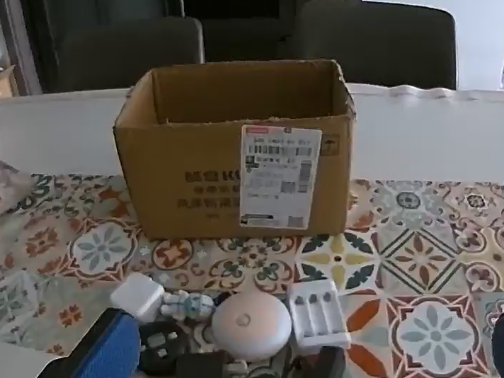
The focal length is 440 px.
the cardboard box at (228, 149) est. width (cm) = 22.8
